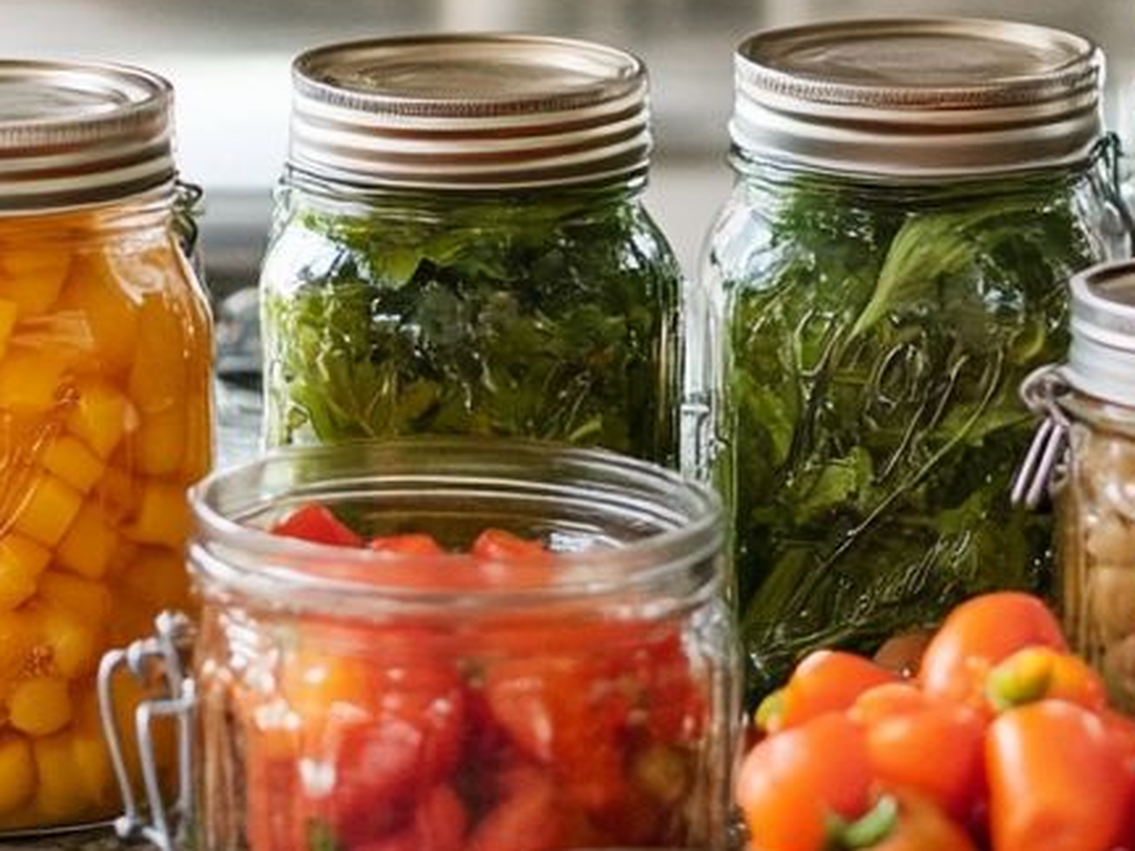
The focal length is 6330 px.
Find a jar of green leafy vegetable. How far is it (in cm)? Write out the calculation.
Position in the image: (894, 316)
Opposite edges: (828, 642), (952, 19)
Apparent size = sqrt((952 - 828)^2 + (642 - 19)^2) = 635 px
Real size ≈ 14.2 cm
Distance = focal length * real size / apparent size = 6330 * 14.2 / 635 = 141.6 cm
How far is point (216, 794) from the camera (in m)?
1.323
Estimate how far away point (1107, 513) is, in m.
1.348
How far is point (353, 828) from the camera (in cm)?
129.7
